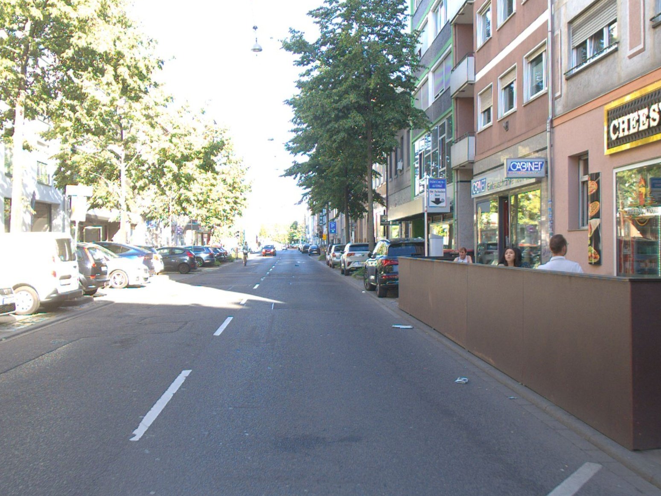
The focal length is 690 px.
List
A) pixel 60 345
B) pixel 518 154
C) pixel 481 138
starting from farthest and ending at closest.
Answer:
pixel 481 138 → pixel 518 154 → pixel 60 345

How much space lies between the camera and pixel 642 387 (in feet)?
17.4

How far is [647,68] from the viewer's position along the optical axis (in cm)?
1367

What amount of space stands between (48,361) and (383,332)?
18.3ft

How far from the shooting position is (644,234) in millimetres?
14349

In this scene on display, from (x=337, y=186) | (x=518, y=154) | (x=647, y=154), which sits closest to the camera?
(x=647, y=154)

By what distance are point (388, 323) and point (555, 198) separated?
6.75m

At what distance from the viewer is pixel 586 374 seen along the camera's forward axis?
20.7 ft

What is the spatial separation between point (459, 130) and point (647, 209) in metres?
15.3

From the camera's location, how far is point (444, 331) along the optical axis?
475 inches

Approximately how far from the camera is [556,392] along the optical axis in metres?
6.97

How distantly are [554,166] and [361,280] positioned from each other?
10.9 metres

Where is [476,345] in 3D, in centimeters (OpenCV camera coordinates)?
(209, 134, 999)

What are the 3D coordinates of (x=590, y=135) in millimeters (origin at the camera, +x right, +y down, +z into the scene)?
(5999, -2465, 16109)

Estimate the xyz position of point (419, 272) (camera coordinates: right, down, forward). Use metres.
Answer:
(1.86, 0.49, 14.51)

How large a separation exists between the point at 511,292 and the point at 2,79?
13.3 metres

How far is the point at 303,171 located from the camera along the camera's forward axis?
42.1 meters

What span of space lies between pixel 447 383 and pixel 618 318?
2545mm

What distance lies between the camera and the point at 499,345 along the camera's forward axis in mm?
8959

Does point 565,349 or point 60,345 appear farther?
point 60,345

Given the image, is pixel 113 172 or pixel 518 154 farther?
pixel 113 172

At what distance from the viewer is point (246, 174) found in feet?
207

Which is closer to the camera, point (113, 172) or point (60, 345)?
point (60, 345)
